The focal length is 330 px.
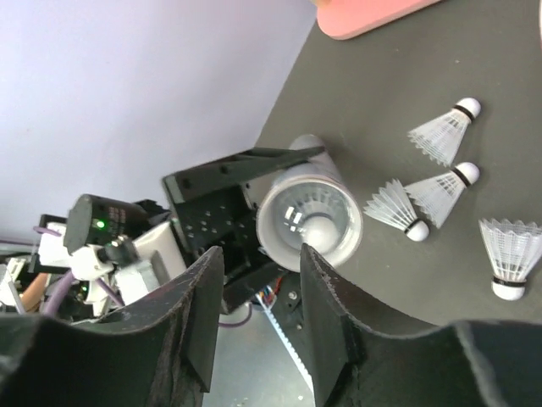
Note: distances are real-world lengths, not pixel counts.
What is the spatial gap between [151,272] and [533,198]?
0.38m

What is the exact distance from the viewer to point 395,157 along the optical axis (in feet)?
1.56

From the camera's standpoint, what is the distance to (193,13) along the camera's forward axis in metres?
0.62

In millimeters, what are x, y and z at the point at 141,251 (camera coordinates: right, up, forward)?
(-88, -31, 225)

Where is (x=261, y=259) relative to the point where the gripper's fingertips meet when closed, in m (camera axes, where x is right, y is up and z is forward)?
(-0.005, -0.026, 0.139)

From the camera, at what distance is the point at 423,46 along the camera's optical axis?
47.3 cm

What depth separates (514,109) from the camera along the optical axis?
14.56 inches

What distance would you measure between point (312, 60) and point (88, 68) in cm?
41.8

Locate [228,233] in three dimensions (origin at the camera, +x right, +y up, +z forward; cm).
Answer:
(-3.5, -2.3, 27.6)

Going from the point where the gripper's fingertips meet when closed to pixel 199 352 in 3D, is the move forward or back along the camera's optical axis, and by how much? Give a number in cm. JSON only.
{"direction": "back", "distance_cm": 6.0}

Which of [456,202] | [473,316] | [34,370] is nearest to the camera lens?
[34,370]

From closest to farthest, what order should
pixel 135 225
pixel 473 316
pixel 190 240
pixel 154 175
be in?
pixel 190 240 → pixel 135 225 → pixel 473 316 → pixel 154 175

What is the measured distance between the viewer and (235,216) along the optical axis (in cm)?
28.5

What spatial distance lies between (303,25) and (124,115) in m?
0.43

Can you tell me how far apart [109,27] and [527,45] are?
0.62 metres

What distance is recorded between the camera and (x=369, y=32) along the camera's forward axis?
0.56 metres

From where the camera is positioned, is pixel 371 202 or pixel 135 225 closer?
pixel 135 225

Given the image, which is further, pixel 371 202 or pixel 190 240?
pixel 371 202

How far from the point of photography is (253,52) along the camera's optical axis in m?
0.72

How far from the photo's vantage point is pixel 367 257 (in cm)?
48.5

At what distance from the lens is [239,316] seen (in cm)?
68.6

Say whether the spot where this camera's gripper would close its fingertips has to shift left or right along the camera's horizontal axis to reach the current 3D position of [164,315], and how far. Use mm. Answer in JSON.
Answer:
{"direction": "left", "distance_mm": 20}

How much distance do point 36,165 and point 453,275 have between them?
2.388 feet

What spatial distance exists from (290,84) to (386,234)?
39.7 centimetres

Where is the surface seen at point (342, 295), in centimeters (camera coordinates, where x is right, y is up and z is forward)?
(1.9, -2.4, 9.0)

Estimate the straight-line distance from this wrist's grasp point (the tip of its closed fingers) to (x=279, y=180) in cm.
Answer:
10.2

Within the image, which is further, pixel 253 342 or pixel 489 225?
pixel 253 342
